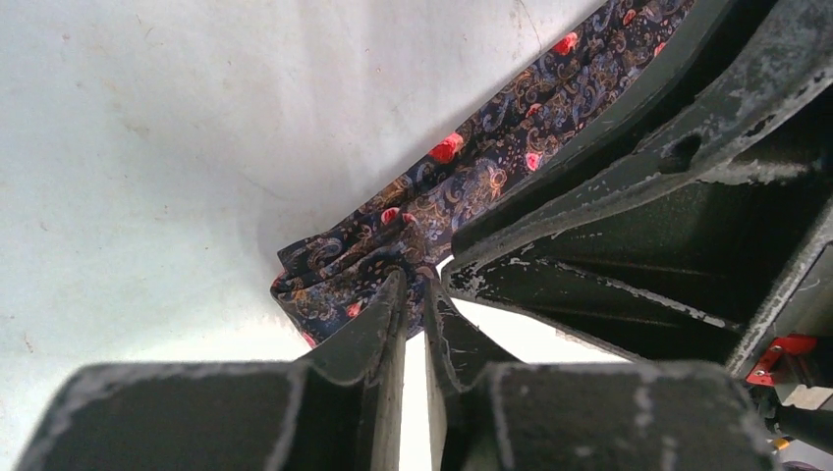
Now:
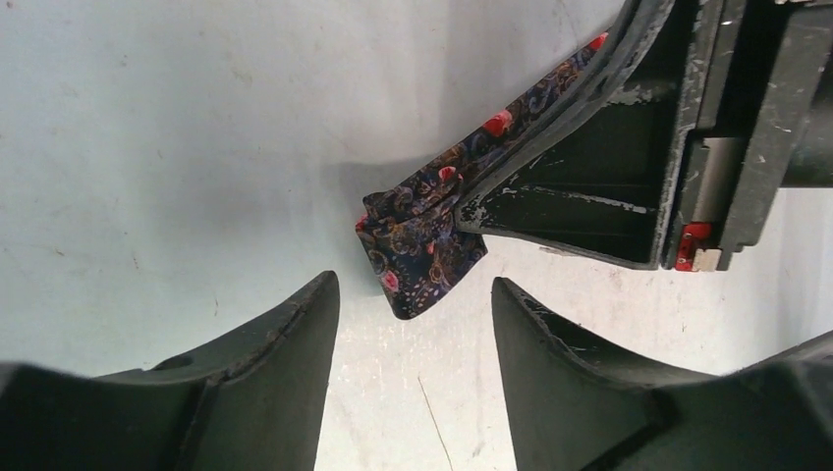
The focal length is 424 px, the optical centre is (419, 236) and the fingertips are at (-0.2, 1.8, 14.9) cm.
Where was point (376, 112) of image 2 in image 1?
[304, 149]
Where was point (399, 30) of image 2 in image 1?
[323, 55]
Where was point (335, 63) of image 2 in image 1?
[249, 100]
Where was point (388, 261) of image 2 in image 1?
[300, 324]
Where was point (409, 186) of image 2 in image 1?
[336, 236]
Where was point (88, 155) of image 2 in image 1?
out of view
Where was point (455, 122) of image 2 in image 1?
[396, 150]
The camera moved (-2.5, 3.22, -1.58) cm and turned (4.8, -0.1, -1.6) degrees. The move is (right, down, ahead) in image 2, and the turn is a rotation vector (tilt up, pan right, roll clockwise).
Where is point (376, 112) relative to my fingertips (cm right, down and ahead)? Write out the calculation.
Match in image 1: (304, 149)
Lens distortion: small
Corrected for the turn = (304, 149) rotated by (-4.8, 0.1, 1.6) degrees = (308, 182)
Disparity in y = 182 − 112 = 70 px
Pixels from centre = 182 − 236 = -54 px
Depth = (focal length × move down − pixels from centre × move ahead) / disparity = (424 × 3.22 − (-54) × (-1.58)) / 70 = (1365.28 − 85.32) / 70 = 1279.96 / 70 = 18.3 cm
Right of the camera = (x − centre x) × depth / focal length = (376 − 419) × 18.3 / 424 = -1.9 cm
Down from the camera = (y − centre y) × depth / focal length = (112 − 236) × 18.3 / 424 = -5.4 cm
From the fingertips = (right, down, depth) − fingertips = (-1.9, -5.4, 18.3) − (-0.2, 1.8, 14.9) = (-1.7, -7.2, 3.4) cm
Between the fingers? no
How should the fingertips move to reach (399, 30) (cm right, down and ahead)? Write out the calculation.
Match in image 1: (323, 55)
Lens distortion: small
Corrected for the turn = (323, 55) rotated by (-4.8, 0.1, 1.6) degrees = (331, 93)
Disparity in x = 331 − 399 = -68 px
Pixels from centre = 331 − 419 = -88 px
Depth = (focal length × move right − pixels from centre × move ahead) / disparity = (424 × (-2.5) − (-88) × (-1.58)) / (-68) = (-1060 − 139.04) / (-68) = -1199.04 / (-68) = 17.6 cm
Right of the camera = (x − centre x) × depth / focal length = (399 − 419) × 17.6 / 424 = -0.8 cm
Down from the camera = (y − centre y) × depth / focal length = (30 − 236) × 17.6 / 424 = -8.6 cm
From the fingertips = (right, down, depth) − fingertips = (-0.8, -8.6, 17.6) − (-0.2, 1.8, 14.9) = (-0.6, -10.4, 2.7) cm
Between the fingers? no
